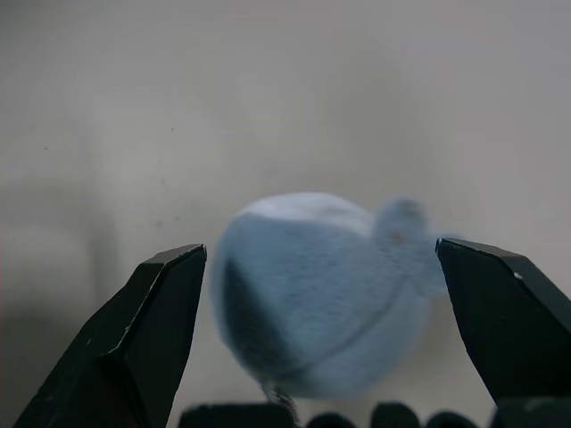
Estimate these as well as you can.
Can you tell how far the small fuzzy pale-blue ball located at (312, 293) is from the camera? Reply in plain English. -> The depth is 0.094m.
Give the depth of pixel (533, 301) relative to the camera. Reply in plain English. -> Somewhere near 0.067m.
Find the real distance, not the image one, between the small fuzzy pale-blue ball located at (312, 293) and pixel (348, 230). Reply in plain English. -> Somewhere around 0.021m.
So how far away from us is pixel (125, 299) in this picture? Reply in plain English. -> I'd estimate 0.069m.
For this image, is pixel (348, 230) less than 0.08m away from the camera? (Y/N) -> N
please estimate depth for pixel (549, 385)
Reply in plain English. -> Maybe 0.064m.
